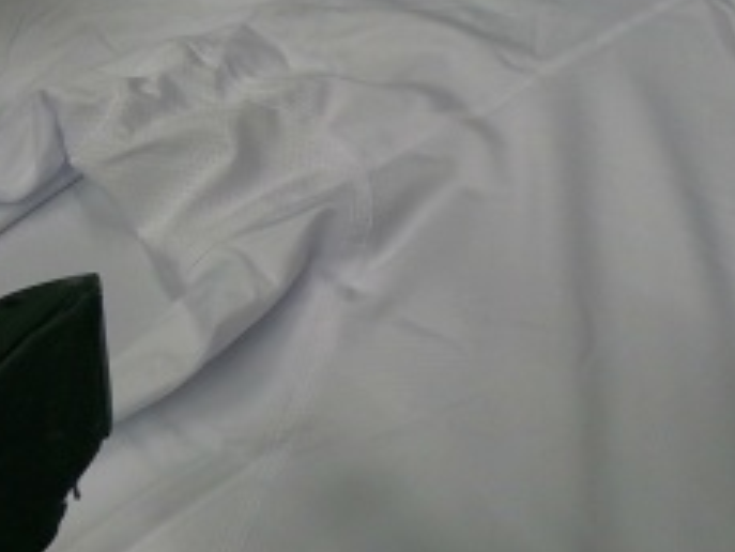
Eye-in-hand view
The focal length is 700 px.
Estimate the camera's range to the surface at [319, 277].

7.2 inches

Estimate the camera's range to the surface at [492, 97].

8.6 inches

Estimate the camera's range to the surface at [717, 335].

6.2 inches

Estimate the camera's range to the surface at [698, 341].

6.2 inches

